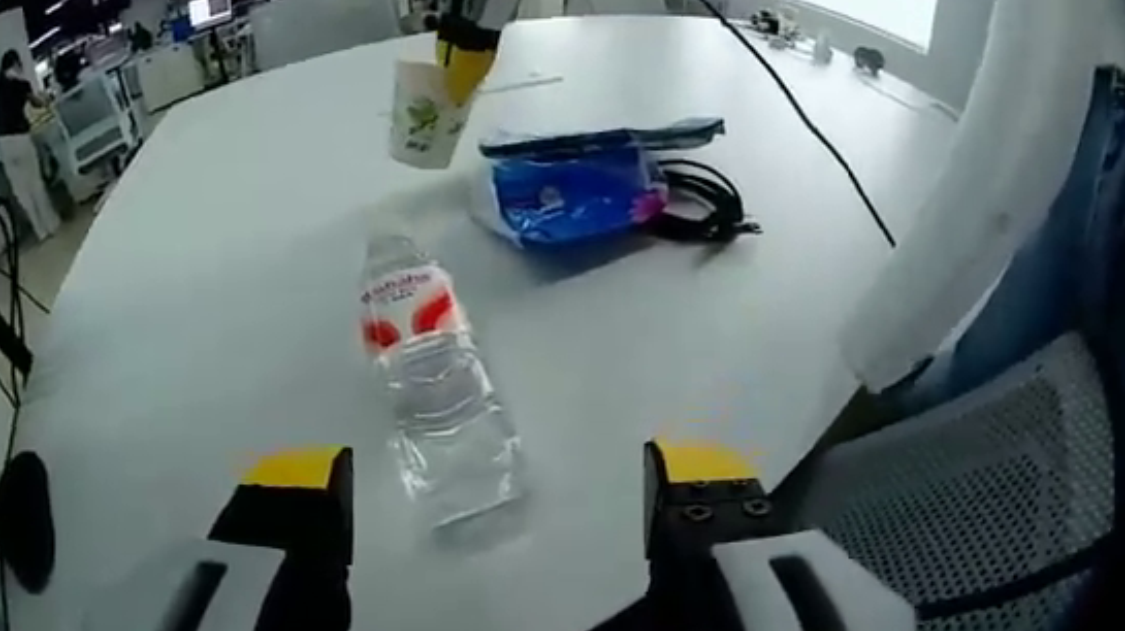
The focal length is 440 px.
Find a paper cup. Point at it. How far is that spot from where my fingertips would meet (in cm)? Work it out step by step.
Where the fingertips would meet: at (491, 423), depth ≈ 12.4 cm
Paper cup: at (428, 122), depth ≈ 32.1 cm
Forward = object depth − fingertip depth = 32.1 − 12.4 = 19.7 cm
Right of the fingertips ≈ -5.2 cm
Down from the fingertips ≈ -15.3 cm
Distance = √(forward² + right² + down²) = √(19.7² + (-5.2)² + (-15.3)²) = 25.5 cm
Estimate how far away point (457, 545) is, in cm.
15.8
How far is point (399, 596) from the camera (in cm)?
13.8
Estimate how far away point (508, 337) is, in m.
0.251
